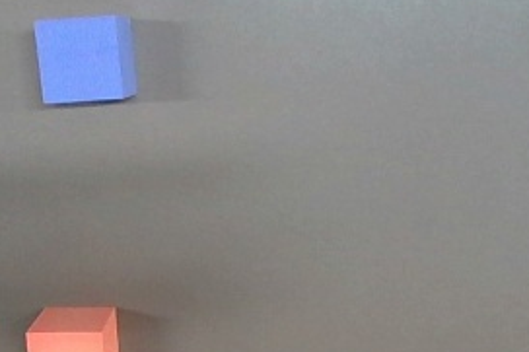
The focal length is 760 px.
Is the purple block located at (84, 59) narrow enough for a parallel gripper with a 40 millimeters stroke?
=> no
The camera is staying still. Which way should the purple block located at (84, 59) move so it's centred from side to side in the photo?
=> right
